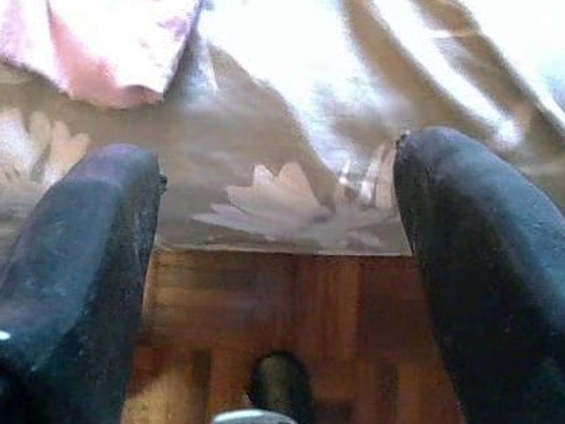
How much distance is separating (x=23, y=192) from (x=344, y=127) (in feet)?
0.612

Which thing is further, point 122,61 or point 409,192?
point 122,61

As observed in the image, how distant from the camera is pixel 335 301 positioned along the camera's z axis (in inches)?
27.67

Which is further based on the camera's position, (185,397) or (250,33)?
(185,397)

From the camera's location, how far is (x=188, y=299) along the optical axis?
0.697 metres

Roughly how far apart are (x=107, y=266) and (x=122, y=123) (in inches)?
8.86

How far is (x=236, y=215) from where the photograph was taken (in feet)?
1.089

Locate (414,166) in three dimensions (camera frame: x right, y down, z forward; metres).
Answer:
(0.023, -0.008, 0.094)

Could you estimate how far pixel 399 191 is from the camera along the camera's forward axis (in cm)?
10.5

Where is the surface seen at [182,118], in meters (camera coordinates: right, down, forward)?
(-0.051, -0.047, 0.271)

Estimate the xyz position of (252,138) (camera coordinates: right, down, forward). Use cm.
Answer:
(-1.6, -3.9, 28.3)

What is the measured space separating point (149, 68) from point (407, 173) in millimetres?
178

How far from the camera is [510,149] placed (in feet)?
0.928

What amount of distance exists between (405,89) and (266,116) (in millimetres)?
71

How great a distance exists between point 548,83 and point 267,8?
0.143m

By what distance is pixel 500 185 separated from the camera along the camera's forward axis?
0.072 metres

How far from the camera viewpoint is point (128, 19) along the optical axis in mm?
242

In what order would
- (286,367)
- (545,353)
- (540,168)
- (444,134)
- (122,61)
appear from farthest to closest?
(286,367), (540,168), (122,61), (444,134), (545,353)

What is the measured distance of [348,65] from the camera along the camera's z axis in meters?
0.268

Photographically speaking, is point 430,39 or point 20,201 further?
point 20,201

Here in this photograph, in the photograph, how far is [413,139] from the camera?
98 mm

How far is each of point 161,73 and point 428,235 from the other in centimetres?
18.7

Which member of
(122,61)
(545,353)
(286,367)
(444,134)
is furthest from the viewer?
(286,367)
